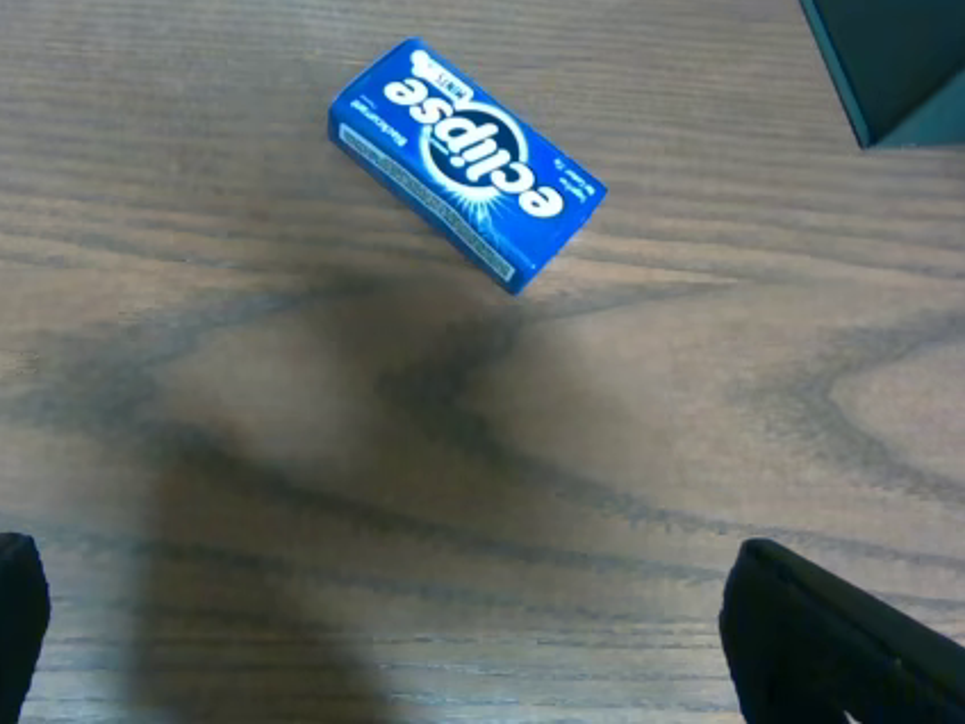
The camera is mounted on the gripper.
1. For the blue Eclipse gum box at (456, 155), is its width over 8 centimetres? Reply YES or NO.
NO
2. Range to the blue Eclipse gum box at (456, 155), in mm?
I'd estimate 209 millimetres.
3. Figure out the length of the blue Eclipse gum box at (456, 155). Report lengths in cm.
It comes to about 7.6 centimetres.
